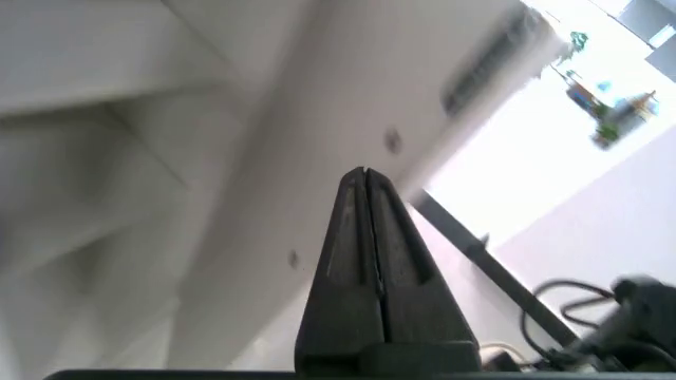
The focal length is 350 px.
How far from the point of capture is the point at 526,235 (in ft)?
4.474

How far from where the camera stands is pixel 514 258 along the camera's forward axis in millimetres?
1393

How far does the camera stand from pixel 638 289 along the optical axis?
27.3 centimetres

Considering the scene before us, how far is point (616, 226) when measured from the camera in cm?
115.5

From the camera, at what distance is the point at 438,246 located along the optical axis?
4.976 ft

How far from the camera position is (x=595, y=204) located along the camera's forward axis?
1190 mm

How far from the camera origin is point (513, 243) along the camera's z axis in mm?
1398
